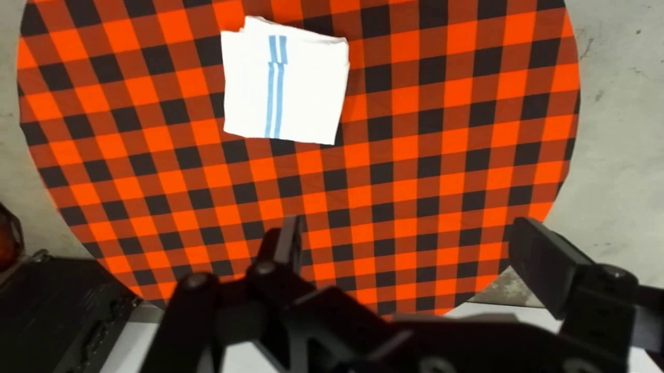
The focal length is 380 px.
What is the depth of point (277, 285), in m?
0.11
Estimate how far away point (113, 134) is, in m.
0.62
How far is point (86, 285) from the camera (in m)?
1.51
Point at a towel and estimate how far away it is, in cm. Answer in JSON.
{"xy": [287, 65], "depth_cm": 52.7}
